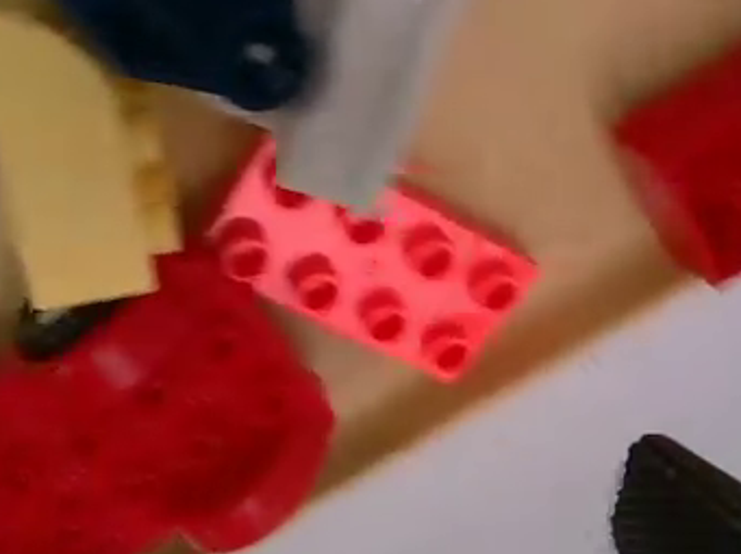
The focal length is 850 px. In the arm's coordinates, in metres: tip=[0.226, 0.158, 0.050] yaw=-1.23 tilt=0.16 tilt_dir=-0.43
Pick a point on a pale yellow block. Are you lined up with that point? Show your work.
Pale yellow block: at (59, 157)
Where the gripper would land: (220, 244)
Offset right in the picture ≈ -0.025 m
Offset up in the picture ≈ 0.024 m
Picture right, in the arm's axes = (cos(yaw), sin(yaw)) = (cos(-1.23), sin(-1.23)) = (0.334, -0.942)
Picture up, in the arm's axes = (-sin(yaw), cos(yaw)) = (0.942, 0.334)
Move = offset right × picture right + offset up × picture up = -0.025 × (0.334, -0.942) + 0.024 × (0.942, 0.334) = (0.014, 0.032) m
Target = tip + move = (0.226, 0.158) + (0.014, 0.032) = (0.240, 0.190) m
Distance to move = √(0.014² + 0.032²) = 0.035 m
Lined up (within 0.02 m)? 0.035 ≥ 0.02, so no
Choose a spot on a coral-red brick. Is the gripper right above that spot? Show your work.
Coral-red brick: at (372, 266)
Where the gripper would land: (220, 244)
Offset right in the picture ≈ 0.030 m
Offset up in the picture ≈ -0.008 m
Picture right, in the arm's axes = (cos(yaw), sin(yaw)) = (cos(-1.23), sin(-1.23)) = (0.334, -0.942)
Picture up, in the arm's axes = (-sin(yaw), cos(yaw)) = (0.942, 0.334)
Move = offset right × picture right + offset up × picture up = 0.030 × (0.334, -0.942) + (-0.008) × (0.942, 0.334) = (0.002, -0.031) m
Target = tip + move = (0.226, 0.158) + (0.002, -0.031) = (0.228, 0.127) m
Distance to move = √(0.002² + (-0.031)²) = 0.031 m
Lined up (within 0.02 m)? 0.031 ≥ 0.02, so no
